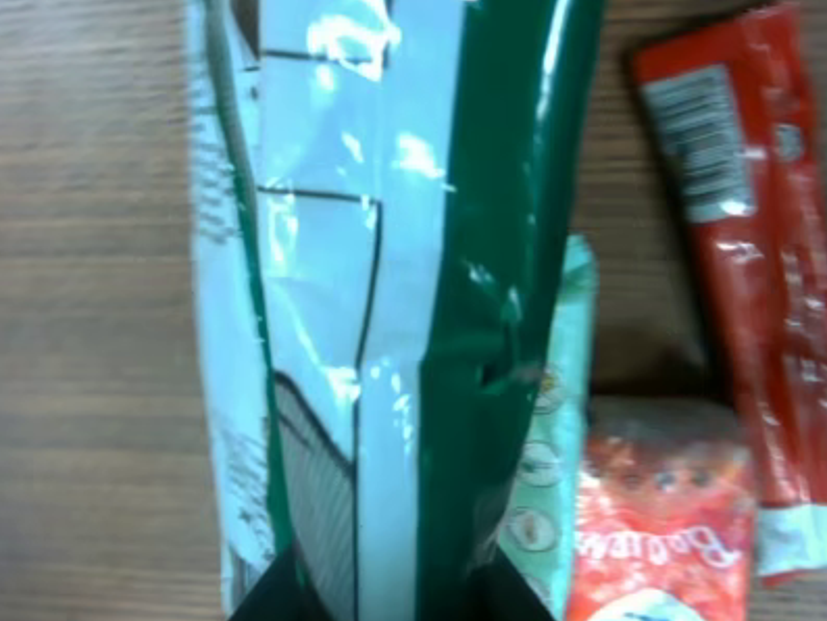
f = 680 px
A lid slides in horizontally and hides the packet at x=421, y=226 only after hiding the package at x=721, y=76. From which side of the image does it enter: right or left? right
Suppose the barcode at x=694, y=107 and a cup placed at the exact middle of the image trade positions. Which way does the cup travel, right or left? right
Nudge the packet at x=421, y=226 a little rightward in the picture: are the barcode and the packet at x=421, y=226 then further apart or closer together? closer together
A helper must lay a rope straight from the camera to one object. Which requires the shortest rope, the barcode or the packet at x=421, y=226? the packet
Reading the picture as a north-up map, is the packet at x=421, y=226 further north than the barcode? no
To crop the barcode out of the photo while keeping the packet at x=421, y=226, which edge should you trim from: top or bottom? top
